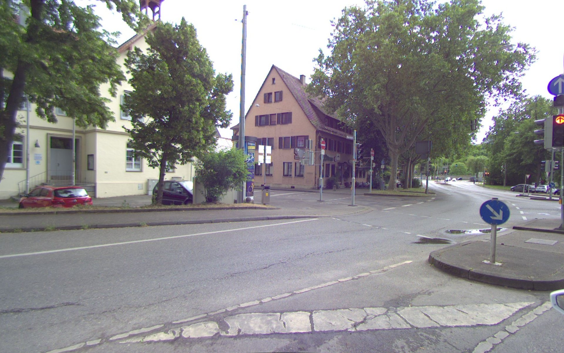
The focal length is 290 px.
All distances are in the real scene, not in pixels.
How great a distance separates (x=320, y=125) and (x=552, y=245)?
92.5 feet

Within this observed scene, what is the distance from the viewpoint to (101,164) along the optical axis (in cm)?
2058

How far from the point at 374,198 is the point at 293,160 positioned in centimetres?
1449

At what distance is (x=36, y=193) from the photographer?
12582 mm

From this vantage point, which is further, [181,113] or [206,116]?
[206,116]

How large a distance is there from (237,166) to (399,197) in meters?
15.2

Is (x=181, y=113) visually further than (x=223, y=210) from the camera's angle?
No

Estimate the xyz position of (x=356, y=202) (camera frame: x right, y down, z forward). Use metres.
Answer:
(4.29, 1.35, 17.15)

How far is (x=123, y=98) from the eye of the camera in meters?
10.6

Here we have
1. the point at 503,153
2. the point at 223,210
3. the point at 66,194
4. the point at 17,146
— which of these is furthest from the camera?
the point at 503,153

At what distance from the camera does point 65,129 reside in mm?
20911

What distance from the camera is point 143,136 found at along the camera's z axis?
34.4ft

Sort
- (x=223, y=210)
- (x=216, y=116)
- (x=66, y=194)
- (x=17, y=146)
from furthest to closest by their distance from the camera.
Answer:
(x=17, y=146) → (x=66, y=194) → (x=216, y=116) → (x=223, y=210)

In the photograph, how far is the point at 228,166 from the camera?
1176cm

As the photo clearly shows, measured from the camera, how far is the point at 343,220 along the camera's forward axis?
1002 cm

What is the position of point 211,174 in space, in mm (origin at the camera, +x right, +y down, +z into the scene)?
(-3123, -155, 12337)

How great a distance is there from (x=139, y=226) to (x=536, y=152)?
72.9m

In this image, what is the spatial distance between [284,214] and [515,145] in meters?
68.2

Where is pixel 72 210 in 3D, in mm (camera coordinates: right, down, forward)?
(-6619, 955, 9036)

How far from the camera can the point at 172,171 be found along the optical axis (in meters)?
24.7

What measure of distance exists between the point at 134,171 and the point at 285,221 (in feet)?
57.1

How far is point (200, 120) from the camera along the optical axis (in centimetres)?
1091
